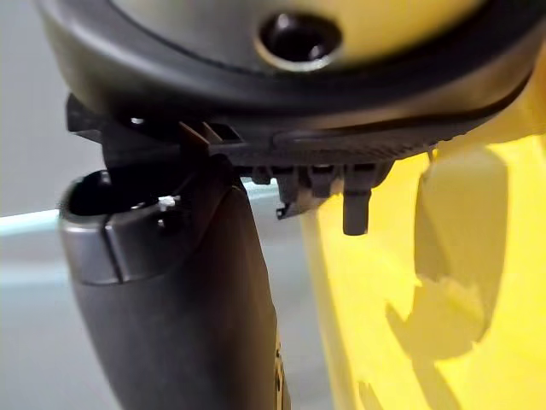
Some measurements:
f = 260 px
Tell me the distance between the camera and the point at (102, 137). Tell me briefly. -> Roughly 64 millimeters.
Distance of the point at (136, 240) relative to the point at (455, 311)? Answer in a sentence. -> They're about 180 millimeters apart.
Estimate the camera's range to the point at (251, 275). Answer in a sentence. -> I'd say 71 millimeters.
